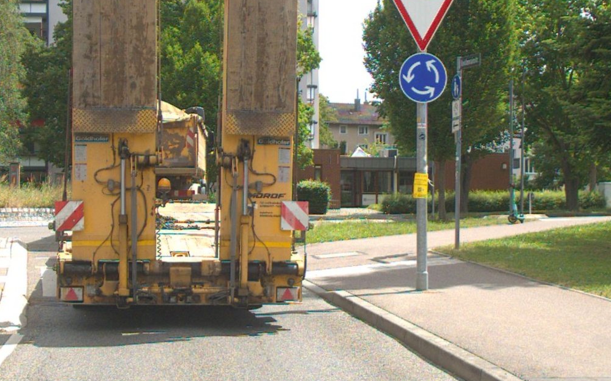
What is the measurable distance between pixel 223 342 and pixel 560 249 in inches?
404

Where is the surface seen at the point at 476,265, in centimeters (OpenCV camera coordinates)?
(260, 109, 1552)

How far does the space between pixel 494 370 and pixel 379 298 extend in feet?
14.0

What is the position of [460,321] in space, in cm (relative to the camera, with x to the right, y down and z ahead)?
(151, 124, 992)

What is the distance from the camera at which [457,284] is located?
43.4 feet

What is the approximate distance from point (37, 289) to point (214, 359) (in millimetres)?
5443

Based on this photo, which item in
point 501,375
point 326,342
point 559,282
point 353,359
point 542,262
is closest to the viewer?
point 501,375

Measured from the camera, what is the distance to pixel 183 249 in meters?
10.3

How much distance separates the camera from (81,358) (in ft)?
27.6

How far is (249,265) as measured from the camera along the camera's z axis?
383 inches

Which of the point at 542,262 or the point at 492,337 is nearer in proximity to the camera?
the point at 492,337

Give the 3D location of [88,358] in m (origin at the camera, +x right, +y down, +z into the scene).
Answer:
(-1.93, 1.42, 8.67)

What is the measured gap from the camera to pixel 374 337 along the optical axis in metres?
9.74

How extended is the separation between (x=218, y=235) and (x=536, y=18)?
4562 cm

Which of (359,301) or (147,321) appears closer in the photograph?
(147,321)

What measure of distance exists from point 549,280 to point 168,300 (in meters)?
5.87

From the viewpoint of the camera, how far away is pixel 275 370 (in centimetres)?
822

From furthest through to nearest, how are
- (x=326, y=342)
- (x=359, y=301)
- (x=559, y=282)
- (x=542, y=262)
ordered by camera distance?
(x=542, y=262)
(x=559, y=282)
(x=359, y=301)
(x=326, y=342)

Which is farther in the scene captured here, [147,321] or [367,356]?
[147,321]

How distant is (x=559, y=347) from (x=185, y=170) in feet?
42.1

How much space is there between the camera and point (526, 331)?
9.43 m

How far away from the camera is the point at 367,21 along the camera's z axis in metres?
32.4

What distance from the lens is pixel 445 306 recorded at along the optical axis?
1114 cm
